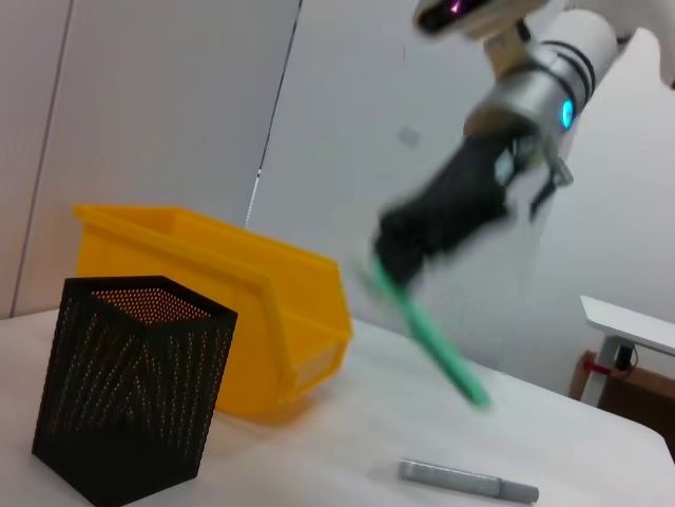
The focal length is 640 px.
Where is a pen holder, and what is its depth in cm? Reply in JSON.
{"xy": [141, 343], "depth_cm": 32.7}
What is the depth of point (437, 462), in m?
0.51
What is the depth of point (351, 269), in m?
0.90
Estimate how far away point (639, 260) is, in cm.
237.2
